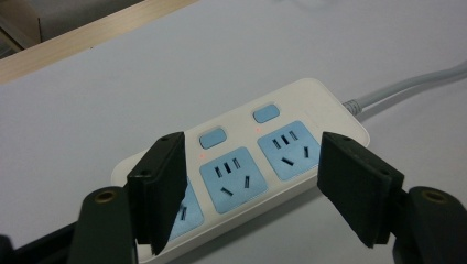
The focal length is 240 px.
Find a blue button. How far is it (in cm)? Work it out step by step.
Pixel: (215, 136)
Edges: (200, 144), (224, 132)
Span in pixels = √((224 - 200)² + (144 - 132)²) = 27 px
Actual span ≈ 1.8 cm
Depth = focal length · actual span / span in pixels = 240 · 1.8 / 27 = 16.0 cm
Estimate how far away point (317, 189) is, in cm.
17.0
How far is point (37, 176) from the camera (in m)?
0.20
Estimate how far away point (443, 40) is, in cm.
23.4
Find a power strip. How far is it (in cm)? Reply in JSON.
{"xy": [253, 147], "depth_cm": 15.9}
